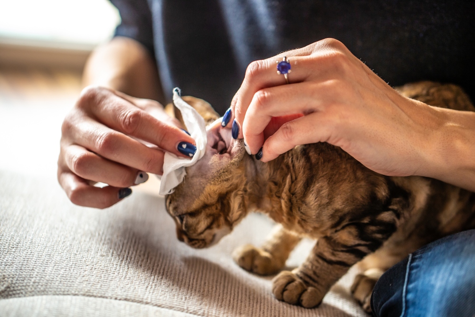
[request] What is the distance between the camera and the spot at pixel [196, 73]? (in centimeters) Return JSON.
[reply] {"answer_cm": 57.2}
[request] How distant is the white wipe at [182, 162] from the spot at pixel [308, 129]? (in centimeters) Return JSON.
[reply] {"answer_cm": 9.9}
[request] how far is it the spot at pixel [196, 73] to the spot at pixel [451, 164]
(in centimeters) Return JSON.
[reply] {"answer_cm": 28.5}
